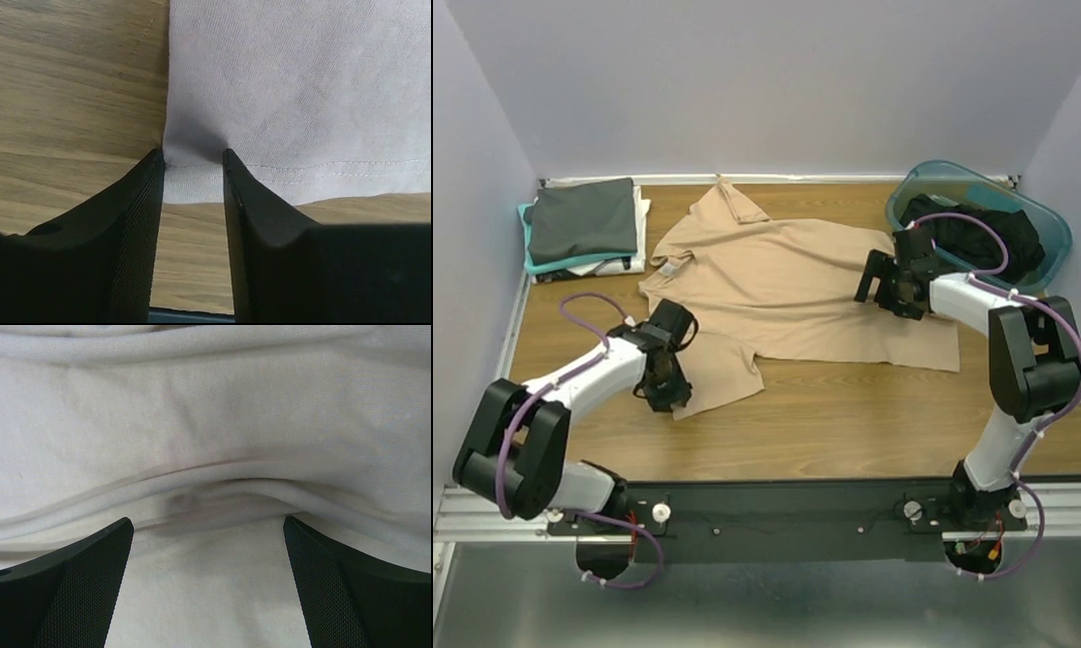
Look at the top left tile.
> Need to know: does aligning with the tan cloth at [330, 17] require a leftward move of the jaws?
No.
